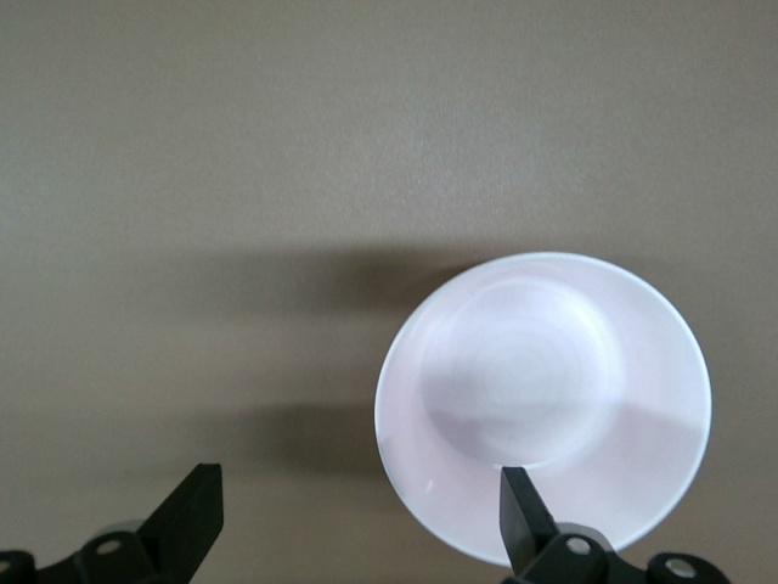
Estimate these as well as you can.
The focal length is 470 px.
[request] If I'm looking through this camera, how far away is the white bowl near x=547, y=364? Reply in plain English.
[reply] The estimated depth of the white bowl near x=547, y=364 from the camera is 212 mm.
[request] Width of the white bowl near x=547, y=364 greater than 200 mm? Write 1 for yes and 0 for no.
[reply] 0
